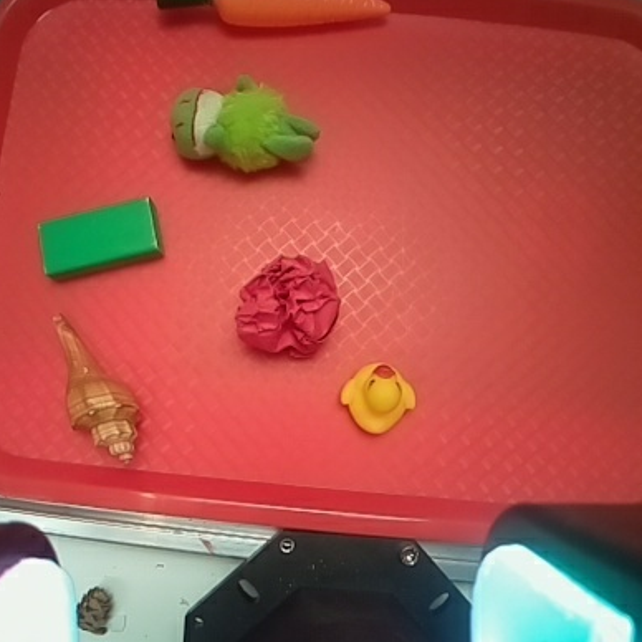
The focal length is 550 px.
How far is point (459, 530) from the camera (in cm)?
26.5
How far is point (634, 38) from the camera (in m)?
0.300
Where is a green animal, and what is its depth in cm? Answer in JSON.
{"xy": [244, 128], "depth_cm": 27.7}
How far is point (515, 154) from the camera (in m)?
0.300
